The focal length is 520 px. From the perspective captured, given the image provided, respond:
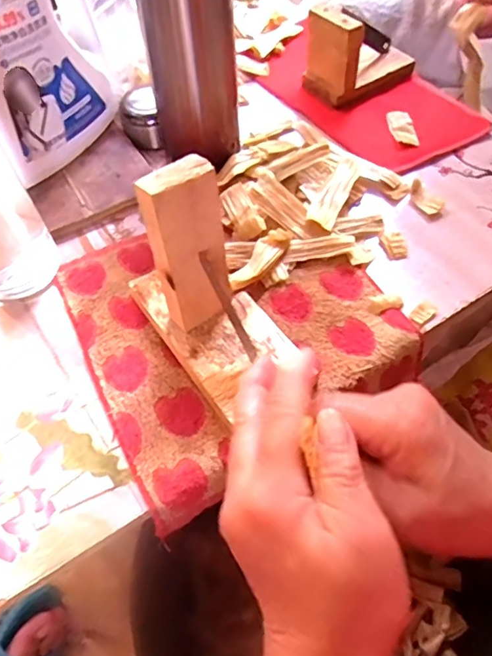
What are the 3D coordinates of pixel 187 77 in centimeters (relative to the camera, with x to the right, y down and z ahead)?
(-4.8, -20.4, 42.4)

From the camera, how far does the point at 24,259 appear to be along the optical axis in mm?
404

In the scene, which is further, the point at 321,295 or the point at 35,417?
the point at 321,295

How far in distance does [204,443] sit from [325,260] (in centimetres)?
18.2

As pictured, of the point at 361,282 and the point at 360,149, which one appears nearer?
the point at 361,282

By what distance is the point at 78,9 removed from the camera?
0.459m

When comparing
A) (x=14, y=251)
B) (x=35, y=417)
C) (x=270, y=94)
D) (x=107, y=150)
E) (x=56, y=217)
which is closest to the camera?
(x=35, y=417)

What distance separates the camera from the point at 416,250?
0.436 meters

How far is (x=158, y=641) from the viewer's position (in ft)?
1.281

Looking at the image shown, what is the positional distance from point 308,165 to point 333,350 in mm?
185

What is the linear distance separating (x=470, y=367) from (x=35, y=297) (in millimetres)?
428

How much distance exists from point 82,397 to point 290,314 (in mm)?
166

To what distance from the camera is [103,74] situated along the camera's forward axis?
50.0 cm

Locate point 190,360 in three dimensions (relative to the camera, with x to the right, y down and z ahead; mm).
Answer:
(-38, 23, 359)

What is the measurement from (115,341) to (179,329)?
2.11 inches

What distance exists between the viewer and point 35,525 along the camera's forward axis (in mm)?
321

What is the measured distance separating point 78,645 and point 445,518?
43.9 centimetres

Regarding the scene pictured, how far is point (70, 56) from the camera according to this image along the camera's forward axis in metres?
0.440

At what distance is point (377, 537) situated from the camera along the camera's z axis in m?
0.200

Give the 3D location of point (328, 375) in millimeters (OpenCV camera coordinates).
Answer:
(59, 34, 371)

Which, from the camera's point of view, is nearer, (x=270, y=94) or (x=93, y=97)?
(x=93, y=97)

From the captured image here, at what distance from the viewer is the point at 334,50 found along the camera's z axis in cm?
51.0

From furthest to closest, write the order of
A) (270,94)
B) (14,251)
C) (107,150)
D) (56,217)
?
(270,94) → (107,150) → (56,217) → (14,251)
